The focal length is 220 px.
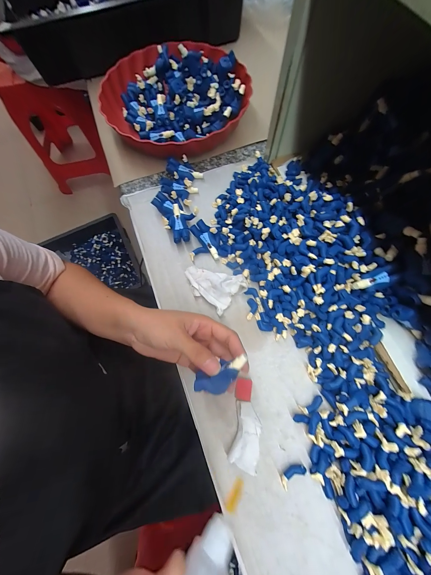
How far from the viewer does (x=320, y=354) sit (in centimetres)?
26.2

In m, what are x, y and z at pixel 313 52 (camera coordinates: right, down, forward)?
(0.105, -0.253, 0.239)

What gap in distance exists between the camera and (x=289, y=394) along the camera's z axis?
0.26m

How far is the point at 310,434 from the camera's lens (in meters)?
0.24

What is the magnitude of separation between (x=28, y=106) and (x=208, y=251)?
130.0 centimetres

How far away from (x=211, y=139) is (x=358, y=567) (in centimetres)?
52.1

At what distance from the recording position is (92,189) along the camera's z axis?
1.26 metres

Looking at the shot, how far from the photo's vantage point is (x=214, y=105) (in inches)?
13.43

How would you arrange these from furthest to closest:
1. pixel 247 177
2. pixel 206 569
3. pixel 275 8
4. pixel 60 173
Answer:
pixel 60 173, pixel 275 8, pixel 247 177, pixel 206 569

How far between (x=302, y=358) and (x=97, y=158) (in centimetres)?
135.8

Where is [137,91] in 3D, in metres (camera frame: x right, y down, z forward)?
(-0.139, -0.349, 0.395)

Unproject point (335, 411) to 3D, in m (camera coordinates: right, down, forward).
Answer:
(0.131, 0.135, 0.242)

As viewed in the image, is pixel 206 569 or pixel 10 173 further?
pixel 10 173

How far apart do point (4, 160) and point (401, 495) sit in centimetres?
177.0

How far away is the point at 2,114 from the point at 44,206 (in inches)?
18.48

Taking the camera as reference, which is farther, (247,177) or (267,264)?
(247,177)

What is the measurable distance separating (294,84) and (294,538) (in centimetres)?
47.8

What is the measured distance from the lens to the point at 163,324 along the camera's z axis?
22.4 cm

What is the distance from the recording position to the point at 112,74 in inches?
14.93

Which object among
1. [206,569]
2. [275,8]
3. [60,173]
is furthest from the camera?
[60,173]

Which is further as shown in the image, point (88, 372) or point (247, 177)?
point (247, 177)

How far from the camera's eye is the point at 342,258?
25.8 centimetres

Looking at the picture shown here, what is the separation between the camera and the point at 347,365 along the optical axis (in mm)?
253
